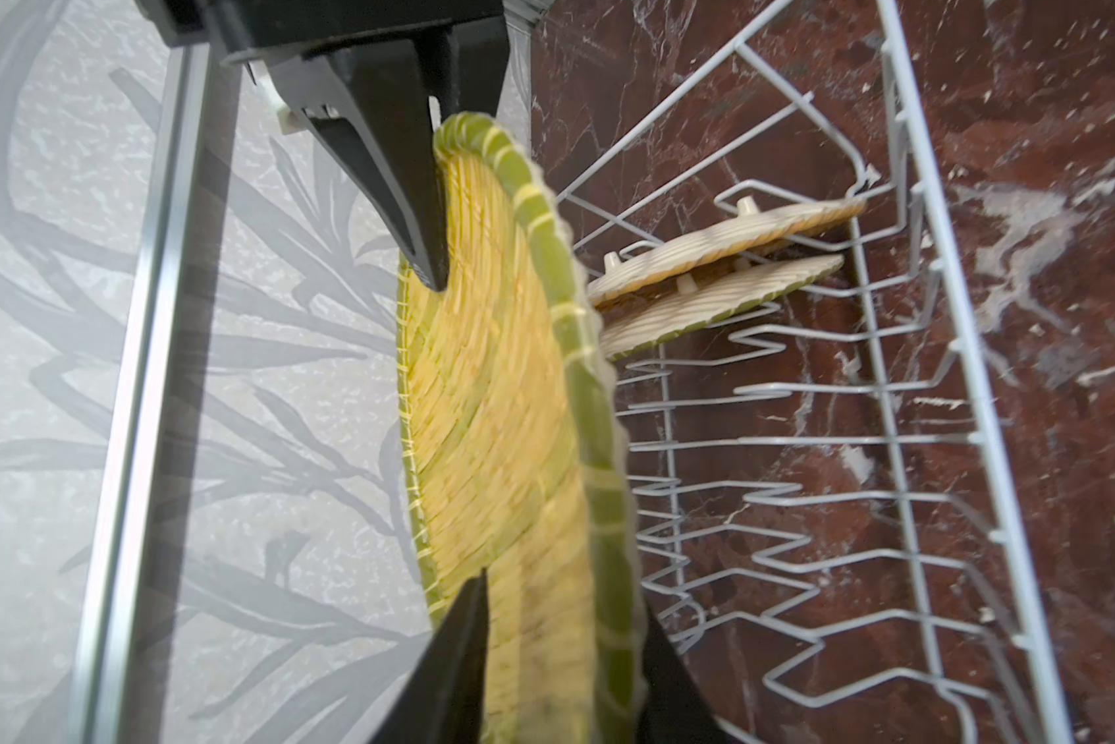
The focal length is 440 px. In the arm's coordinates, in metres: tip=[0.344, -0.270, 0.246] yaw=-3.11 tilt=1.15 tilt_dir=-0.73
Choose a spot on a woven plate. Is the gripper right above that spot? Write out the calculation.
Woven plate: pixel (678, 314)
Spot straight below the gripper: (962, 512)
Gap right in the image: about -0.039 m
Gap up in the image: about 0.083 m
Image right, in the arm's axes = (cos(yaw), sin(yaw)) = (cos(-3.11), sin(-3.11)) = (-1.000, -0.032)
Image up, in the arm's axes = (-sin(yaw), cos(yaw)) = (0.032, -1.000)
Move = gap right * image right + gap up * image up = -0.039 * (-1.000, -0.032) + 0.083 * (0.032, -1.000) = (0.042, -0.082) m
Target = tip + move = (0.344, -0.270) + (0.042, -0.082) = (0.386, -0.352) m
Length of the move = sqrt(0.042^2 + (-0.082)^2) = 0.092 m
Lined up (within 0.02 m)? 0.092 >= 0.02, so no
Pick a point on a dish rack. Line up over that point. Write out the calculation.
Dish rack: pixel (1007, 704)
Spot straight below the gripper: (962, 512)
Gap right in the image: about 0.004 m
Gap up in the image: about -0.075 m
Image right, in the arm's axes = (cos(yaw), sin(yaw)) = (cos(-3.11), sin(-3.11)) = (-1.000, -0.032)
Image up, in the arm's axes = (-sin(yaw), cos(yaw)) = (0.032, -1.000)
Move = gap right * image right + gap up * image up = 0.004 * (-1.000, -0.032) + (-0.075) * (0.032, -1.000) = (-0.006, 0.075) m
Target = tip + move = (0.344, -0.270) + (-0.006, 0.075) = (0.338, -0.195) m
Length of the move = sqrt((-0.006)^2 + 0.075^2) = 0.075 m
Lined up to begin with (within 0.02 m)? 0.075 >= 0.02, so no
